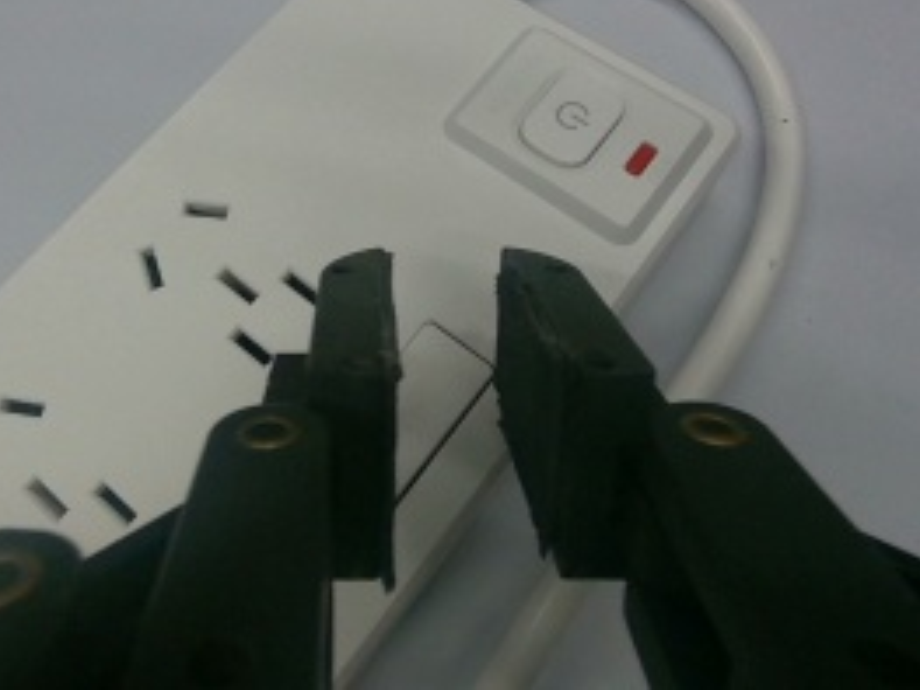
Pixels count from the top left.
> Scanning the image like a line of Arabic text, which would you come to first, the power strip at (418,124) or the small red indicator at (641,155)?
the small red indicator
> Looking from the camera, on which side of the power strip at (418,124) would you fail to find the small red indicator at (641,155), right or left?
left
